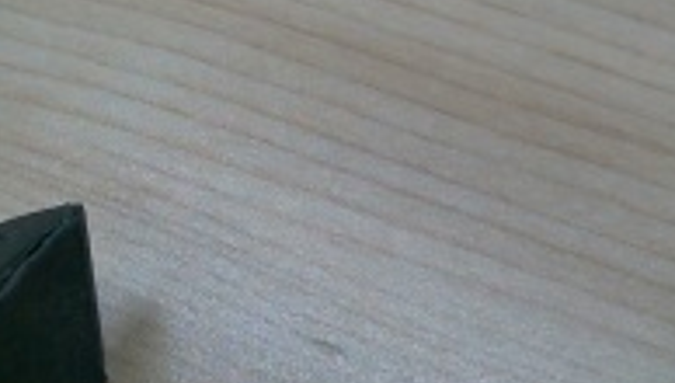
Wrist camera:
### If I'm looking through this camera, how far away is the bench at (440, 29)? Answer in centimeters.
11.9 centimeters

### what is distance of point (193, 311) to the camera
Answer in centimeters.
10.1 centimeters

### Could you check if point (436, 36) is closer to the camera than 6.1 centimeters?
no

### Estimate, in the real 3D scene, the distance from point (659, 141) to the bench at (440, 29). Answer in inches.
1.5 inches

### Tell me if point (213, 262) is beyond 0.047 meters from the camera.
yes

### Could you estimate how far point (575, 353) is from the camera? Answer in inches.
3.7 inches

